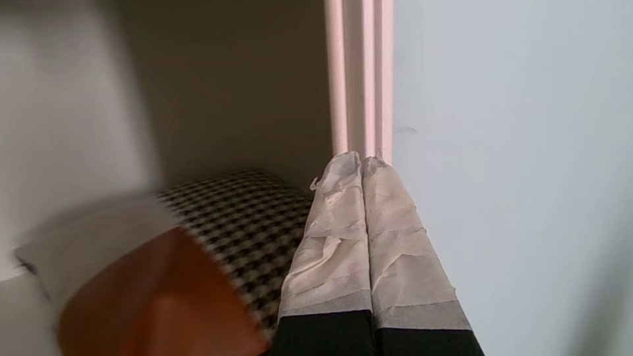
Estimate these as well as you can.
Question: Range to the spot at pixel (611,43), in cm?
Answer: 30.7 centimeters from the camera.

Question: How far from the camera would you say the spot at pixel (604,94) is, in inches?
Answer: Approximately 12.7 inches.

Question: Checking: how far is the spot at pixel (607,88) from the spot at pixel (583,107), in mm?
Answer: I'd say 25 millimeters.

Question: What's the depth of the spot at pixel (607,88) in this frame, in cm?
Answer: Close to 32.2 centimeters.

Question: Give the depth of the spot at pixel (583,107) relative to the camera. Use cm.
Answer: About 32.0 centimeters from the camera.

